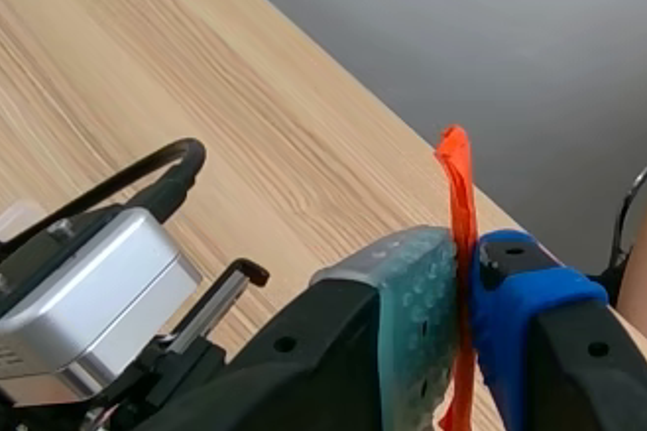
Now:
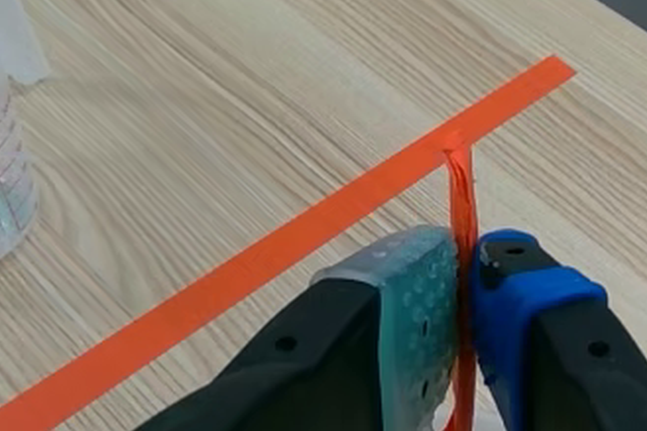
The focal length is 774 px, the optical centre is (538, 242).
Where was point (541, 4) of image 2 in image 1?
hidden
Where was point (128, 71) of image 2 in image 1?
hidden
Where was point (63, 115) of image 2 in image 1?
hidden
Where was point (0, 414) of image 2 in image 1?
out of view
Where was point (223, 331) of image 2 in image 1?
out of view
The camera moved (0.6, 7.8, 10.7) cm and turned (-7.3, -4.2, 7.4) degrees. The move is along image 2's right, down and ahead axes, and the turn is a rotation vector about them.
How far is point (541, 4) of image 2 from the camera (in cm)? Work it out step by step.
Match in image 1: hidden, so can't triangulate
Estimated depth ≈ 48.0 cm
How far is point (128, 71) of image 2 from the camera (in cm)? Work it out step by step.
Match in image 1: hidden, so can't triangulate
Estimated depth ≈ 39.3 cm
